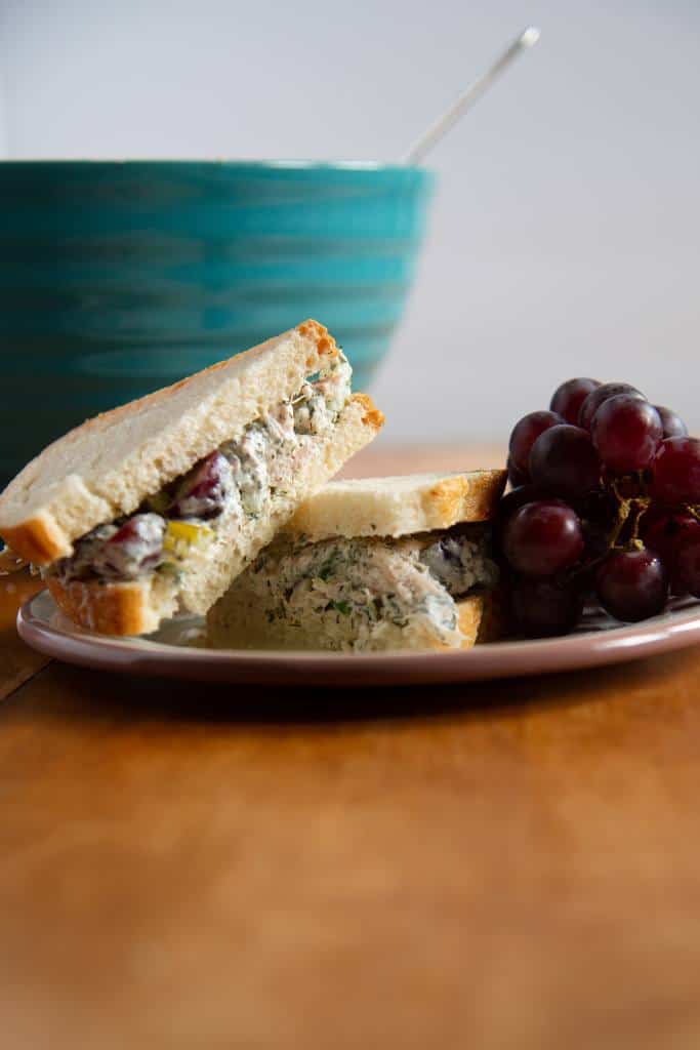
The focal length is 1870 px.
the red grape at (542, 537) physical width ... 23 mm
the sandwich at (373, 569) observed depth ... 515 mm
the metal spoon handle distance from viewpoint ... 708 mm
